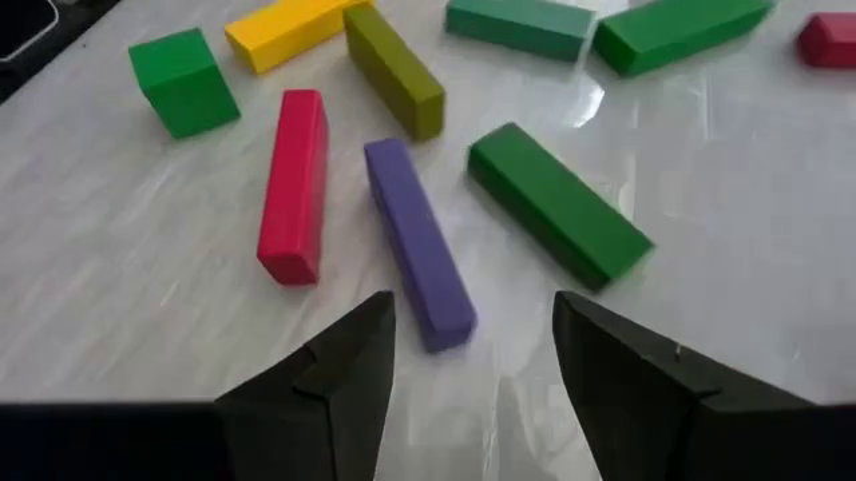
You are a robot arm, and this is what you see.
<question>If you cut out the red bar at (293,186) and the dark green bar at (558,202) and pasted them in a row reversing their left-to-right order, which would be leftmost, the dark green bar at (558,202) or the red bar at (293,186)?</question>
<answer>the dark green bar</answer>
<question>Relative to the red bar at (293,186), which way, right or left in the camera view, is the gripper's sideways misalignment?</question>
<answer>right</answer>
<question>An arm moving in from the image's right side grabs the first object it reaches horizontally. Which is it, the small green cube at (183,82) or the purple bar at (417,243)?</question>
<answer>the purple bar</answer>
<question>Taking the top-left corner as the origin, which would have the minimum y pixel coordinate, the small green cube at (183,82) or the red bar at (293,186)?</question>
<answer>the small green cube</answer>
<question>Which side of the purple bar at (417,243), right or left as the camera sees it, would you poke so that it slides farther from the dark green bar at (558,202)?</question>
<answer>right</answer>
